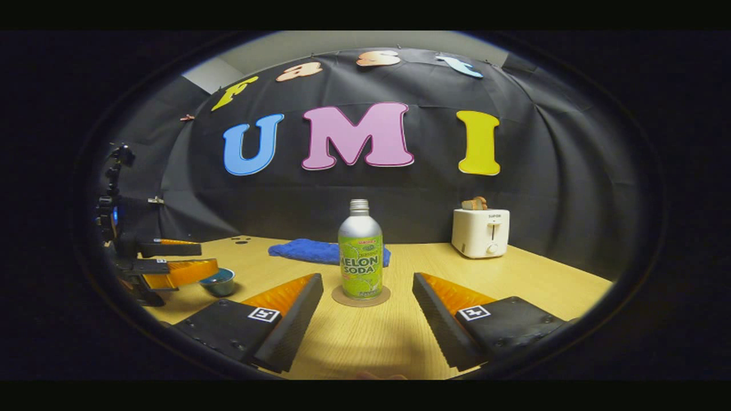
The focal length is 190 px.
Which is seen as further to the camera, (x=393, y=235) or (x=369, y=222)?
(x=393, y=235)

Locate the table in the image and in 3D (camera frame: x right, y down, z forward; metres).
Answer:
(400,336), at (0.041, 0.176, 0.169)

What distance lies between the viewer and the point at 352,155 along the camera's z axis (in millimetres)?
558

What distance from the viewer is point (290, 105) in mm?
539

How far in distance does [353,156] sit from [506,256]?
23.20 inches

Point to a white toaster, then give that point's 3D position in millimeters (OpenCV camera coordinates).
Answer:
(481, 231), at (295, 62, 398)

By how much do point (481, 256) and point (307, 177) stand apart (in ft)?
1.99

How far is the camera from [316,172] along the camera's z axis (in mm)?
582

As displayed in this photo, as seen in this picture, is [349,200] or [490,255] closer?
[490,255]

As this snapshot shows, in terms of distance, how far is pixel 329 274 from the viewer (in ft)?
1.25

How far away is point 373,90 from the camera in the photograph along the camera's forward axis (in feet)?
1.68

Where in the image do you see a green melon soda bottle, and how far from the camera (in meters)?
(361, 257), 0.248 meters

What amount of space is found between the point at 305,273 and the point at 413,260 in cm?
28.1

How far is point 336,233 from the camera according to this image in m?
0.63

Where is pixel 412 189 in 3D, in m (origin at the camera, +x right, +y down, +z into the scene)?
(0.147, -0.076, 0.571)

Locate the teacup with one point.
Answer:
(219, 281)

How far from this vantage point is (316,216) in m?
0.62

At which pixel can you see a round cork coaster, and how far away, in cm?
(362, 302), 25.9 cm

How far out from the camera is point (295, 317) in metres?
0.08

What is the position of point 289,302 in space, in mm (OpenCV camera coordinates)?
(-50, 68, 95)

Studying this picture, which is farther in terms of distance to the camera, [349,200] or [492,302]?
[349,200]

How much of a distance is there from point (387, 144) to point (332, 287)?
485mm
